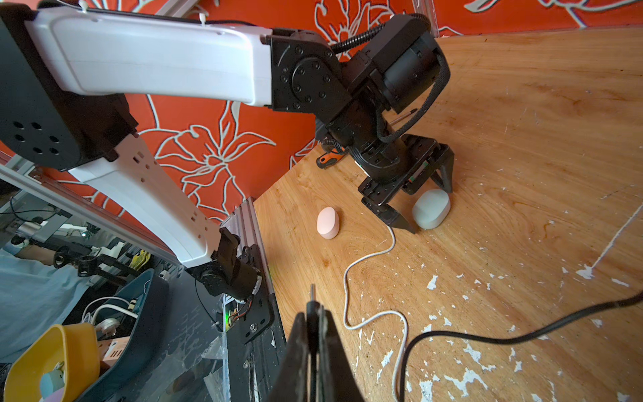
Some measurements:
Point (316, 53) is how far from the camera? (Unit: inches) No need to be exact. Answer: 8 inches.
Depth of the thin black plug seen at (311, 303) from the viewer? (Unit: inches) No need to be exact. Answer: 4 inches.
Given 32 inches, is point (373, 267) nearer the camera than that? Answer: Yes.
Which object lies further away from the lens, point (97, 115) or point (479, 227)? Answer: Point (479, 227).
